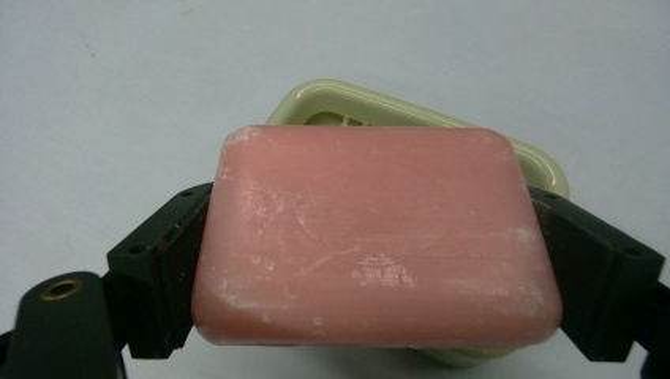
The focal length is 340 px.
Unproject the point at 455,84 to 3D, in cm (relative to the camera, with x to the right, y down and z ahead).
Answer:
(6.9, -6.0, 19.5)

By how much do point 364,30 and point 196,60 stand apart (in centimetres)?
11.0

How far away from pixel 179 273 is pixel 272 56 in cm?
18.0

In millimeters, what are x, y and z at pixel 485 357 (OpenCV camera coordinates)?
(52, 58, 117)

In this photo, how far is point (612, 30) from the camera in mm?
205

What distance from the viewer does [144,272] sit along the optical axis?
2.46 inches

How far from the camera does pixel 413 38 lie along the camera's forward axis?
21.5cm

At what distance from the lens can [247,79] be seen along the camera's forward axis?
210 mm

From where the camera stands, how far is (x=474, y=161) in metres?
0.080

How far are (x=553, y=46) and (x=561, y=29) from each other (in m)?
0.017

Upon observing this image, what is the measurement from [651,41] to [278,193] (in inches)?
9.72

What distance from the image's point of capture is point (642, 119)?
174mm

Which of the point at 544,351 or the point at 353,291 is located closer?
the point at 353,291

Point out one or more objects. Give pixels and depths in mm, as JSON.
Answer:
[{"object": "soap dish", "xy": [545, 169], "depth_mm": 130}]

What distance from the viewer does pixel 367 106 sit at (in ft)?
0.504

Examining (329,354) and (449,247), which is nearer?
(449,247)

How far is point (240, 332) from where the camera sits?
0.211 feet

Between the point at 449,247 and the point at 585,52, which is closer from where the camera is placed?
the point at 449,247
